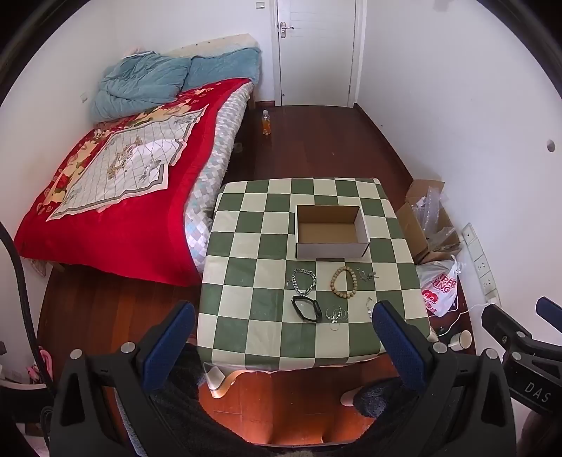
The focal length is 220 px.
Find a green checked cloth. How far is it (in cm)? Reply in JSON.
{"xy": [250, 327], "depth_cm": 44.1}
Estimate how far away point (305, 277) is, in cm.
50.8
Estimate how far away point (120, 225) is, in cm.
57.3
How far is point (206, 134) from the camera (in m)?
0.867
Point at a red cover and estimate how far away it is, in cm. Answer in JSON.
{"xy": [137, 237], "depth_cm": 58.6}
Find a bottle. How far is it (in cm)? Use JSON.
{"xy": [266, 121], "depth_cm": 162.9}
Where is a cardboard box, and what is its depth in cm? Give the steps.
Location: (326, 232)
Edges: (332, 205), (332, 258)
Size in the image = 258 - 205 = 53 px
Real size ≈ 13.9 cm
Distance = focal length * real size / size in the image = 220 * 13.9 / 53 = 57.7 cm
